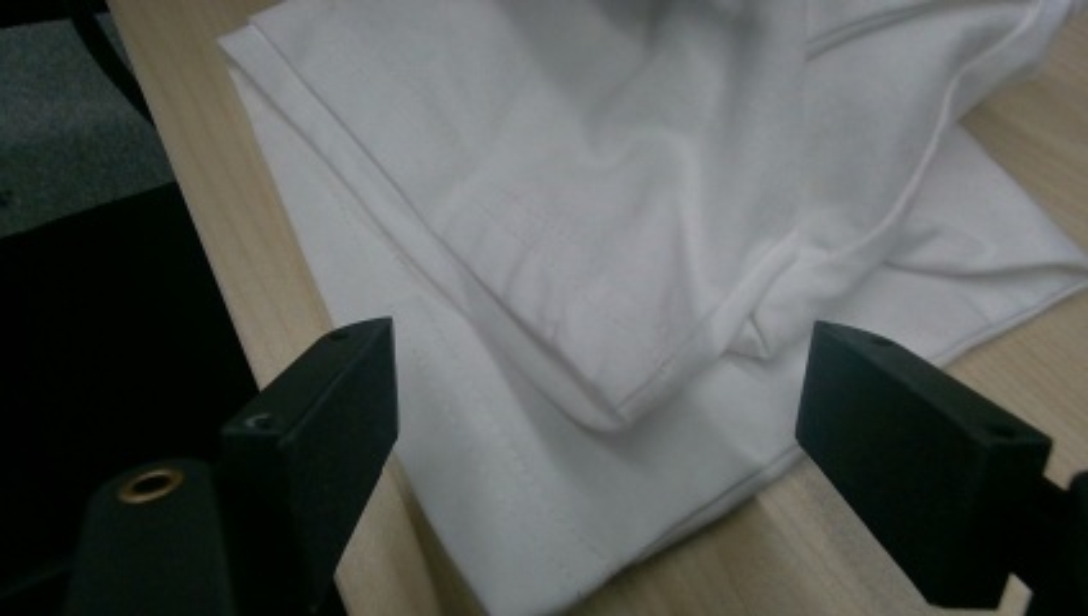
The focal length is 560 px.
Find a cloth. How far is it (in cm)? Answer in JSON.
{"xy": [609, 186], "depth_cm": 14.7}
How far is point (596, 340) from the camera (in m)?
0.13
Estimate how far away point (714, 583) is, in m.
0.10
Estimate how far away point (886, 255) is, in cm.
13.7
